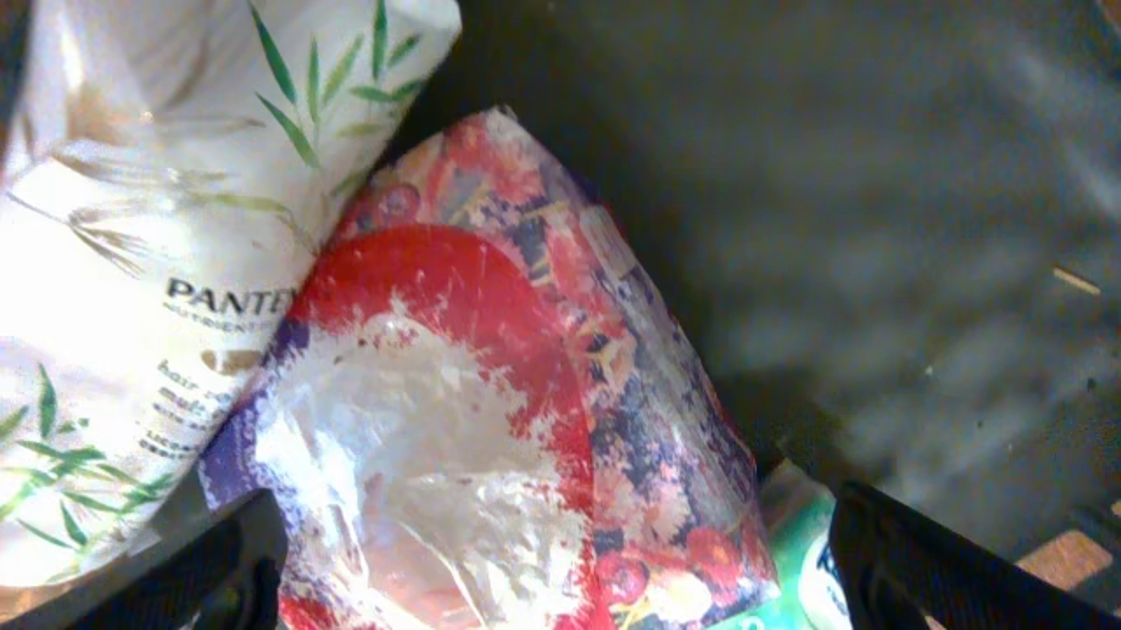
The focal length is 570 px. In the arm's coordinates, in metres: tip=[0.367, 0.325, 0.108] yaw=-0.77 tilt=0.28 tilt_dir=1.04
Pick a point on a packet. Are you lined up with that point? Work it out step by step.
Packet: at (212, 107)
Spot straight below the gripper: (563, 461)
Gap right in the picture ~ -0.058 m
Gap up in the picture ~ 0.067 m
Picture right, in the arm's axes = (cos(yaw), sin(yaw)) = (cos(-0.77), sin(-0.77)) = (0.718, -0.696)
Picture up, in the arm's axes = (-sin(yaw), cos(yaw)) = (0.696, 0.718)
Move = gap right * picture right + gap up * picture up = -0.058 * (0.718, -0.696) + 0.067 * (0.696, 0.718) = (0.005, 0.088) m
New position = tip + move = (0.367, 0.325) + (0.005, 0.088) = (0.372, 0.413) m
Distance to move = sqrt(0.005**2 + 0.088**2) = 0.088 m
Lined up (within 0.02 m)? 0.088 >= 0.02, so no
